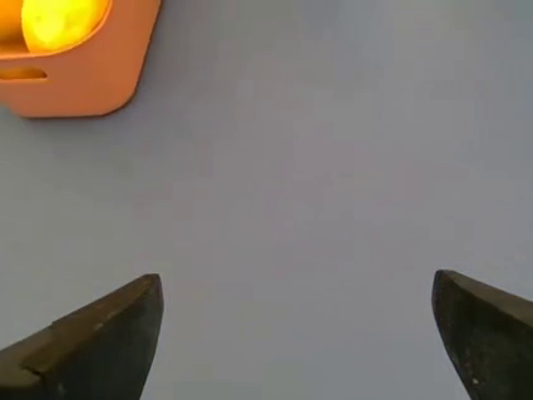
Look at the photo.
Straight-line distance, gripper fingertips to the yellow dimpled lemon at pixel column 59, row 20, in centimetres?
The yellow dimpled lemon at pixel column 59, row 20 is 27.3 centimetres away.
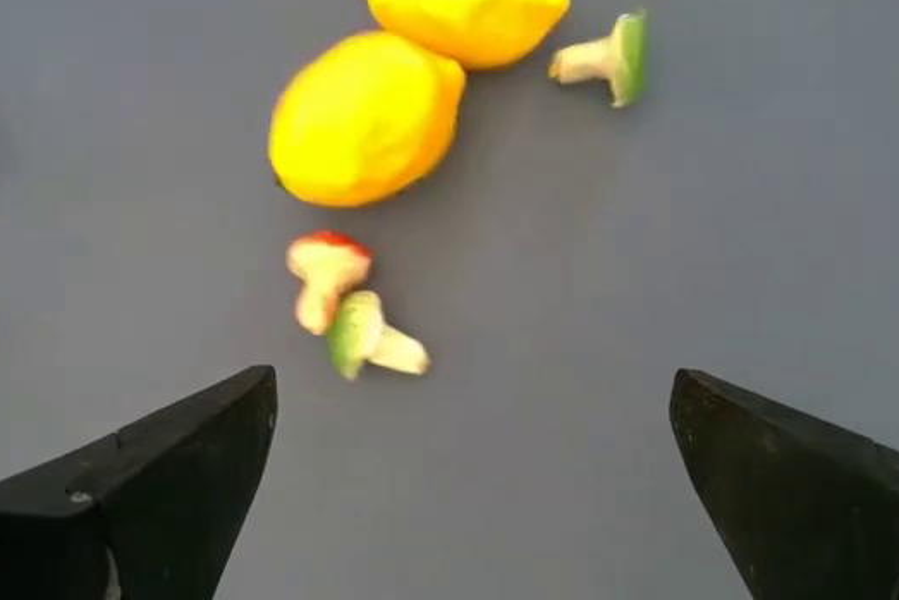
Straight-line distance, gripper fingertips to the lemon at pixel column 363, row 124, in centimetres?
The lemon at pixel column 363, row 124 is 10.2 centimetres away.
